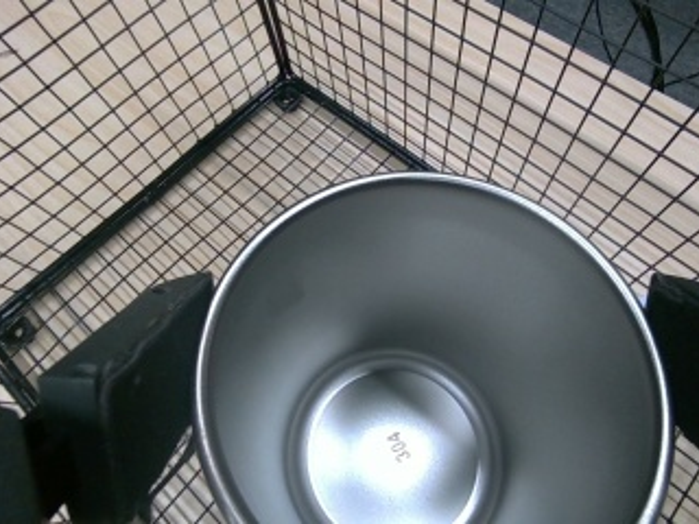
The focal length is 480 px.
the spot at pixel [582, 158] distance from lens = 25cm
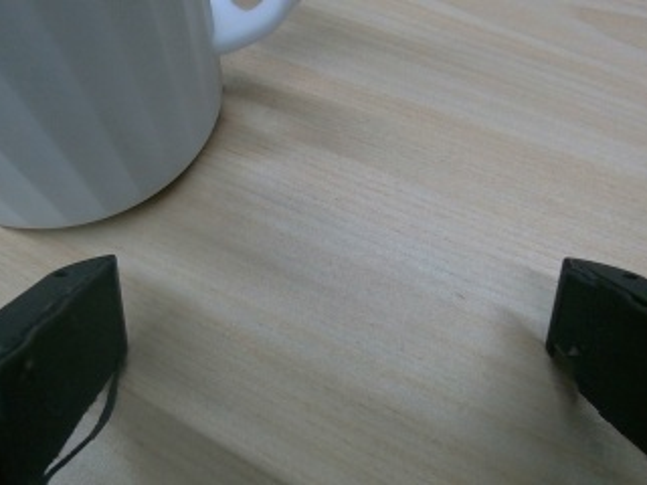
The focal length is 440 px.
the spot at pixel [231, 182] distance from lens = 11cm
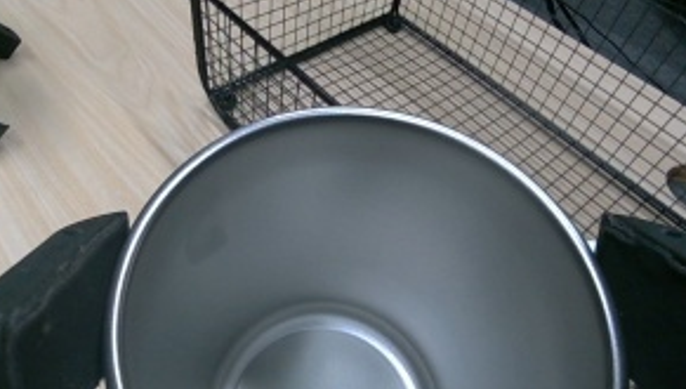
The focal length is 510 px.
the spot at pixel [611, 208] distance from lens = 37cm
